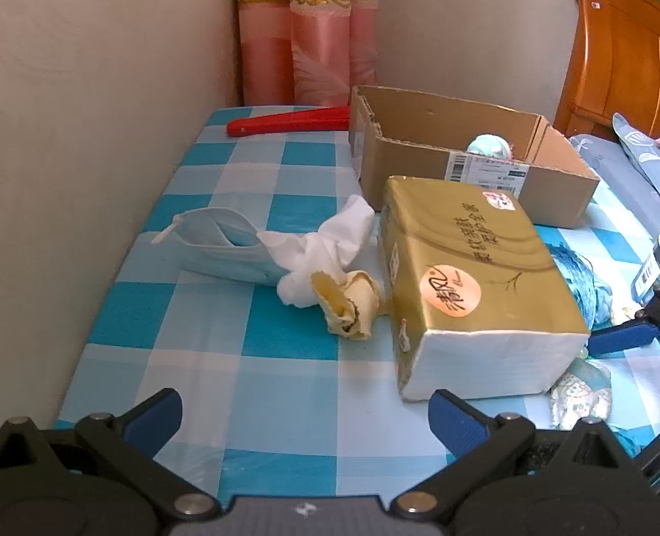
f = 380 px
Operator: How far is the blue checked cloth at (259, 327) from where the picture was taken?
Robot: 8.6 in.
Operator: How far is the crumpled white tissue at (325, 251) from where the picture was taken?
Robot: 8.0 in.
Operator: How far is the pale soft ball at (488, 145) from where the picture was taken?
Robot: 13.3 in.
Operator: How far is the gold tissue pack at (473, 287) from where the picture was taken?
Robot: 6.6 in.
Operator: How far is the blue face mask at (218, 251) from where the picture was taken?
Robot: 8.5 in.
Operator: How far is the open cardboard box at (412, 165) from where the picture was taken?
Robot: 10.8 in.
